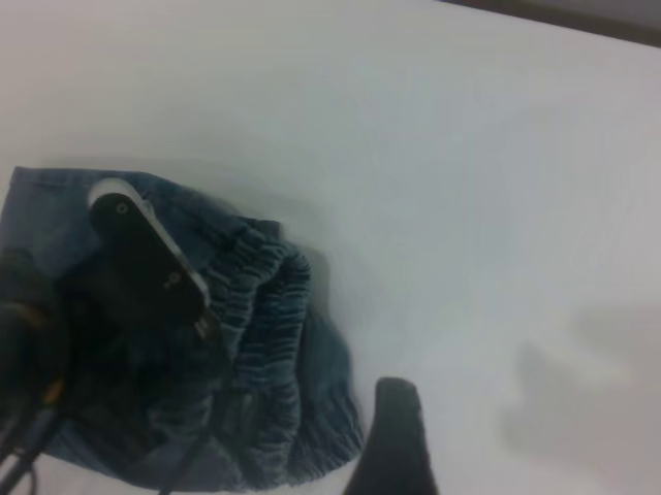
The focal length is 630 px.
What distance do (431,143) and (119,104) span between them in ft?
0.84

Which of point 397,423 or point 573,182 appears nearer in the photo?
point 397,423

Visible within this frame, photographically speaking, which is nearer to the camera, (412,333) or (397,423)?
(397,423)

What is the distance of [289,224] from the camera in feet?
1.51

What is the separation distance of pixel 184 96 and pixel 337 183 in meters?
0.15

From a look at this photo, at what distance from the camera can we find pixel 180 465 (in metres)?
0.41

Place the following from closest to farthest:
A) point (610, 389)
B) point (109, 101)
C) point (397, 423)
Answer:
1. point (397, 423)
2. point (610, 389)
3. point (109, 101)

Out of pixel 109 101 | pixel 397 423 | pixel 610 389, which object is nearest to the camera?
pixel 397 423

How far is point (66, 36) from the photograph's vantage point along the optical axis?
536mm

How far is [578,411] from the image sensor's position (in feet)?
1.29

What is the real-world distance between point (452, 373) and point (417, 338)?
0.03 meters

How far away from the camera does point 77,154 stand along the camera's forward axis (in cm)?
51.4

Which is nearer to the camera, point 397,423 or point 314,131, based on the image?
point 397,423

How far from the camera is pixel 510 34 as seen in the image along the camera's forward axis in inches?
17.51

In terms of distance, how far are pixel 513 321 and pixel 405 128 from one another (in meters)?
0.15

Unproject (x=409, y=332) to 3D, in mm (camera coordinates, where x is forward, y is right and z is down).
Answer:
(427, 58, 54)

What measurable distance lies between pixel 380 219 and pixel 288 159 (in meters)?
0.09

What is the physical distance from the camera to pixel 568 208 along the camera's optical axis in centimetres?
41.6

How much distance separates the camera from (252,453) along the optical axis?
15.88 inches

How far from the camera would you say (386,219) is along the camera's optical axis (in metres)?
0.44

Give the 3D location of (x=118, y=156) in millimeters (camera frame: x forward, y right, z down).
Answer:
(504, -165, -78)

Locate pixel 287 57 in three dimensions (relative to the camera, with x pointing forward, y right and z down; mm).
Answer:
(486, -28, -151)

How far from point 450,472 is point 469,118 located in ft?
0.79
